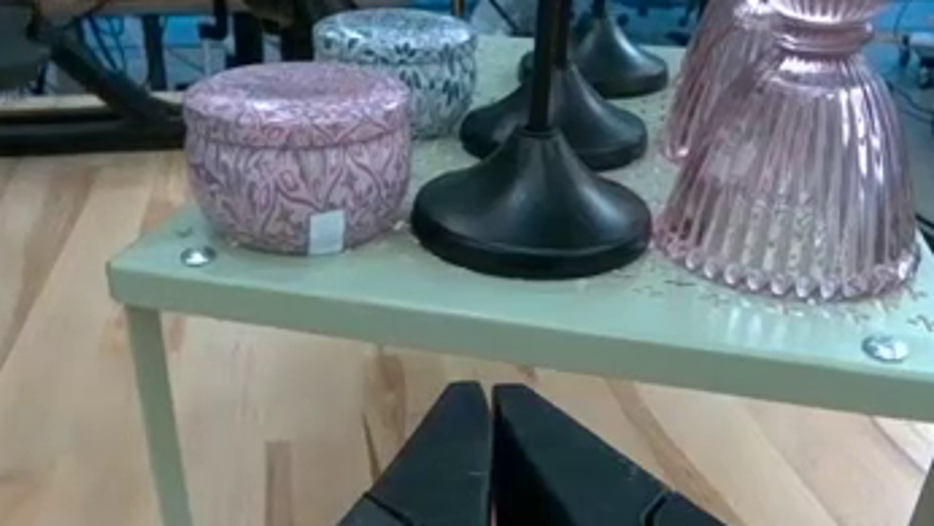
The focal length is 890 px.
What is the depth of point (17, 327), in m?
0.472
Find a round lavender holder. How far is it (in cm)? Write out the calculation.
Pixel: (298, 125)
Edges: (187, 159), (408, 159)
Apparent size = 408 - 187 = 221 px
Actual size ≈ 5.8 cm
Depth = focal length × actual size / apparent size = 890 × 5.8 / 221 = 23.4 cm
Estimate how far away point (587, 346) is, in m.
0.205
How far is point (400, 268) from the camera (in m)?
0.231
